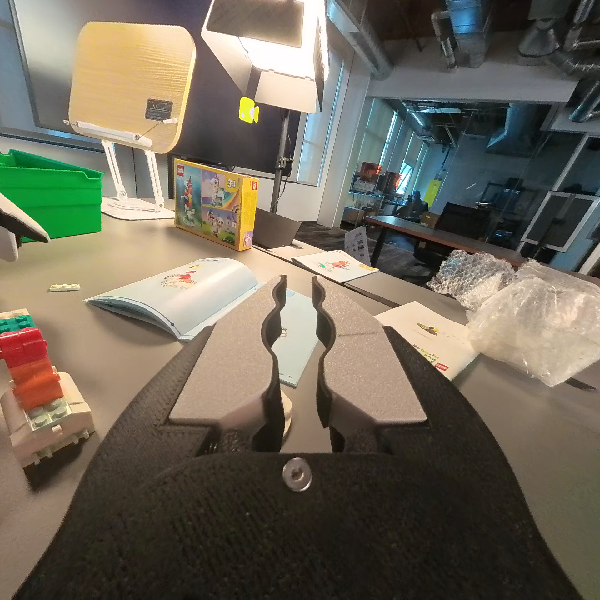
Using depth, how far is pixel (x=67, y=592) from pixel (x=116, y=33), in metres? 0.89 metres
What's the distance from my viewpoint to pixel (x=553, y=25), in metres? 2.76 metres
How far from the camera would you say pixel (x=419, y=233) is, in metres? 2.05 metres
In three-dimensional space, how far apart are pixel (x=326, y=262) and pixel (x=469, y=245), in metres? 2.00 metres
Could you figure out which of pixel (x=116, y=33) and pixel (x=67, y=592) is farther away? pixel (x=116, y=33)
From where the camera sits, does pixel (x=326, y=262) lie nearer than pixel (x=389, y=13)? yes
